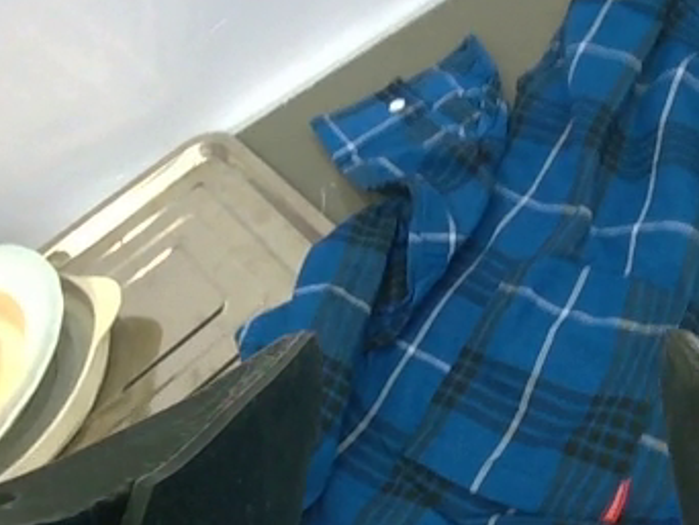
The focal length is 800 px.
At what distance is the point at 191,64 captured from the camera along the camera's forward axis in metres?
0.665

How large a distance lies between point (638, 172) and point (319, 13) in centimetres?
32.8

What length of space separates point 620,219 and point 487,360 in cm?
12.1

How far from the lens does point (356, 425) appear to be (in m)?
0.459

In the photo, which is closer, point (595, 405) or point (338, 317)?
point (595, 405)

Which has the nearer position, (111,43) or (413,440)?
(413,440)

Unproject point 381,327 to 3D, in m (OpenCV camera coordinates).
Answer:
(0.020, 0.039, 0.477)

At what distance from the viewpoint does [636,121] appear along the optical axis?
0.507 m

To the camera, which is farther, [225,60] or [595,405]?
[225,60]

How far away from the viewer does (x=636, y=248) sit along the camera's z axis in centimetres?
44.9

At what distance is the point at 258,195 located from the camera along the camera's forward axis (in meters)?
0.627

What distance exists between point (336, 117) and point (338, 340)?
9.62 inches

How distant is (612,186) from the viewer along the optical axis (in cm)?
49.0

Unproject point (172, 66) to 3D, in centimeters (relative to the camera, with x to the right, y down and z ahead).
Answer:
(-13.7, -15.6, 66.0)

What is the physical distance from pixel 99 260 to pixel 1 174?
9.8cm

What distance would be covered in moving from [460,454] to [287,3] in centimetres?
41.3

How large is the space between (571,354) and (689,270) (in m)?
0.082

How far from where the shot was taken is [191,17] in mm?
643

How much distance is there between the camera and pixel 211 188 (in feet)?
2.138

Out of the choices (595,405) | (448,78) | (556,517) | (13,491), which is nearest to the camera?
(13,491)

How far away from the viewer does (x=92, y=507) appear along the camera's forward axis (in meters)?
0.076

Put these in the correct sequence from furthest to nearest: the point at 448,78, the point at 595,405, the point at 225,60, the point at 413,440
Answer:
the point at 225,60
the point at 448,78
the point at 413,440
the point at 595,405

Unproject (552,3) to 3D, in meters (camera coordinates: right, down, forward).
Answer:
(0.168, -0.216, 0.641)
